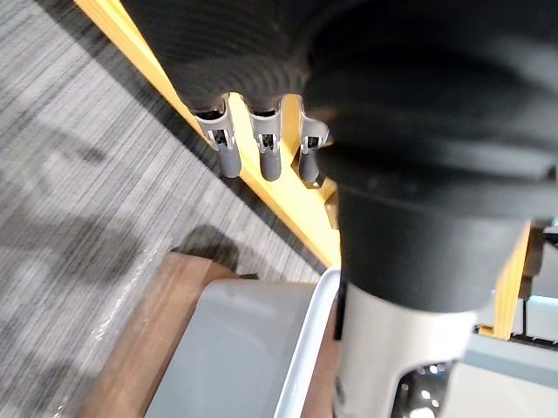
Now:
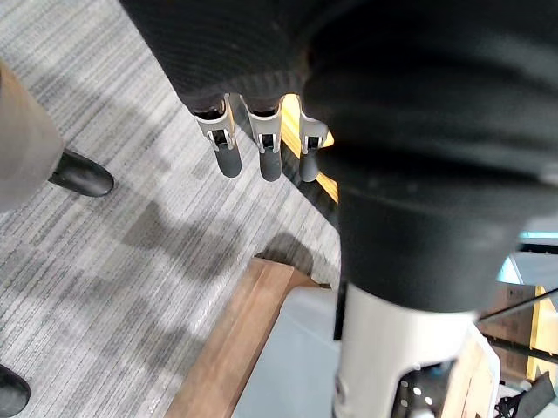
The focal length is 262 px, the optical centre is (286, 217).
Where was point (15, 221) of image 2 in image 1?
out of view
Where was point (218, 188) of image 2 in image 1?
[121, 176]
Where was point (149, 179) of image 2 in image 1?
[26, 166]
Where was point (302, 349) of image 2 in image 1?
[215, 343]
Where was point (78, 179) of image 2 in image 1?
out of view
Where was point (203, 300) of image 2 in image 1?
[108, 302]
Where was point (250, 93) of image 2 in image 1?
on the gripper
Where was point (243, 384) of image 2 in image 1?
[154, 387]
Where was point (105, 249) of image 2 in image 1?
out of view
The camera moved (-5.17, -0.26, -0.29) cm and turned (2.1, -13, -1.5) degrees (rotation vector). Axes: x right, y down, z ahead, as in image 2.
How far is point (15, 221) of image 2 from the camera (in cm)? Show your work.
Match in image 1: out of view, so can't triangulate
Depth by eye ≈ 44.4 cm
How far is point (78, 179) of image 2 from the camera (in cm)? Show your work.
Match in image 1: out of view, so can't triangulate
Depth by eye ≈ 45.9 cm
